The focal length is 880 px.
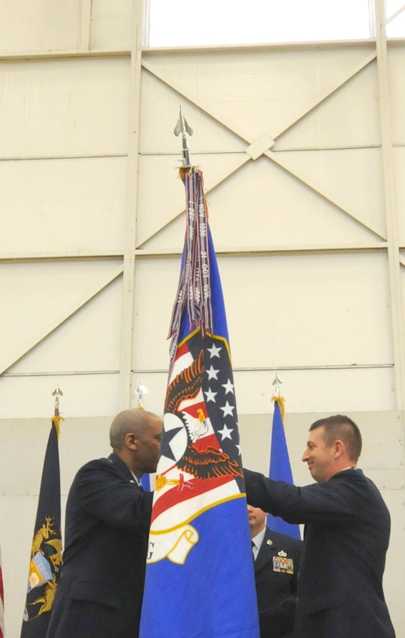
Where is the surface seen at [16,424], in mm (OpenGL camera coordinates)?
(-1521, -881, -7442)

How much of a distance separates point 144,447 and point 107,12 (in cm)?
646

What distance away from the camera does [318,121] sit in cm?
813

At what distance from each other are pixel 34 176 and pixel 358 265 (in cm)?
305

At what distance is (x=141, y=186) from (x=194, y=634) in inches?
223

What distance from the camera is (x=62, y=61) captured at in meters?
8.63

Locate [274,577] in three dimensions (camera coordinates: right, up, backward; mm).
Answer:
(387, -1387, -4638)

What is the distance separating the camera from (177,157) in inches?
321

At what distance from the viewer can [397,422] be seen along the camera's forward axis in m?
7.03

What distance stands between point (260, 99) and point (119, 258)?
2.00m

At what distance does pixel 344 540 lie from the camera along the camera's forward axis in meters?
2.97

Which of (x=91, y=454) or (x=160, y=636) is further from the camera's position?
(x=91, y=454)

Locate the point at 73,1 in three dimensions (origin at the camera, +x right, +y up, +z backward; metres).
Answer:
(-1.21, 3.05, -8.80)

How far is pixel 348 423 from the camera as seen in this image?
10.4 feet

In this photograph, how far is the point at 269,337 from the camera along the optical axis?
7.54m

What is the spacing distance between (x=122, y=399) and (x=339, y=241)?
92.2 inches

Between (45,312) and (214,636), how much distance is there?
5254 mm

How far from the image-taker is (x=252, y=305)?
7637 mm

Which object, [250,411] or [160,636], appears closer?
[160,636]

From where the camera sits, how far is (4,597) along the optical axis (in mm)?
6922

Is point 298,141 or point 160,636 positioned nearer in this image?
point 160,636
